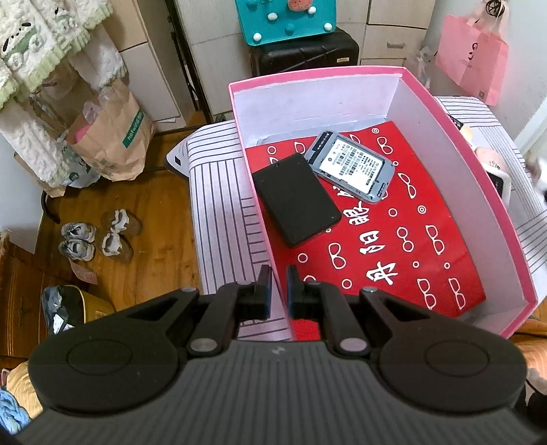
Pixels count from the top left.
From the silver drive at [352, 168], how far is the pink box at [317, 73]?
4.4 inches
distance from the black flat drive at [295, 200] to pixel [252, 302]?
6.9 inches
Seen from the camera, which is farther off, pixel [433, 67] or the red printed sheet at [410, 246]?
pixel [433, 67]
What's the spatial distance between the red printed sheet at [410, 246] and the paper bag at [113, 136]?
38.2 inches
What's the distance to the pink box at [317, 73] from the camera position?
9.4 inches
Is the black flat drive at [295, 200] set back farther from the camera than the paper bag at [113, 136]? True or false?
false
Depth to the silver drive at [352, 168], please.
10.9 inches
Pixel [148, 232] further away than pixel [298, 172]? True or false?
true
